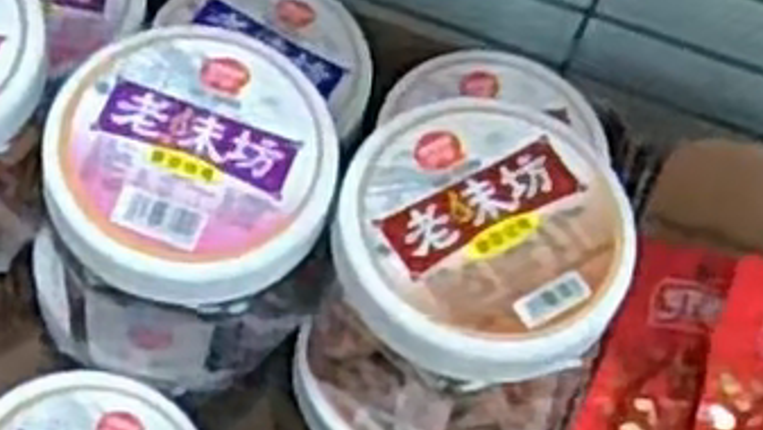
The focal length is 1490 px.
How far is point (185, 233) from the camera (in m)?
0.443
